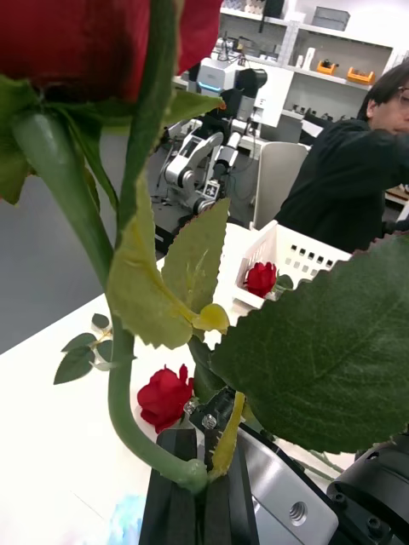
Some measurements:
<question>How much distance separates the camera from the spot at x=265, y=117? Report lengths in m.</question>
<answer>2.58 m</answer>
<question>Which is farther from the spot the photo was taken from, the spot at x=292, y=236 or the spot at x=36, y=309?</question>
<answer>the spot at x=36, y=309</answer>
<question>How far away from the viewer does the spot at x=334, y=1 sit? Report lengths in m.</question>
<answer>3.60 m</answer>
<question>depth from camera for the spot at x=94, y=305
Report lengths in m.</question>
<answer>0.64 m</answer>
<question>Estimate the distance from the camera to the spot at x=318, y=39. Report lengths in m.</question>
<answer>3.83 m</answer>
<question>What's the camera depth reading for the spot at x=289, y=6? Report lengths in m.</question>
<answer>3.79 m</answer>
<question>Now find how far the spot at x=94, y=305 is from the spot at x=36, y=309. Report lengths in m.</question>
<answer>1.21 m</answer>
